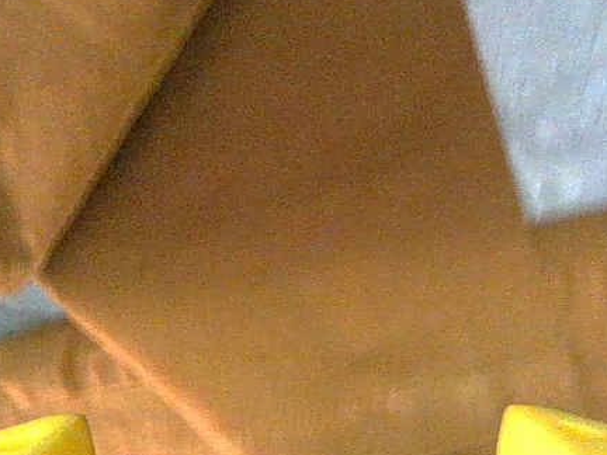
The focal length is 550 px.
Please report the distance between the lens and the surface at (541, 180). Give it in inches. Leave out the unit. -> 6.8
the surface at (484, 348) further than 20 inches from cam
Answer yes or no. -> no
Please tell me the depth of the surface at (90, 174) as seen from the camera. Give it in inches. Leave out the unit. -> 7.0
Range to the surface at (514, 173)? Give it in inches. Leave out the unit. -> 6.8
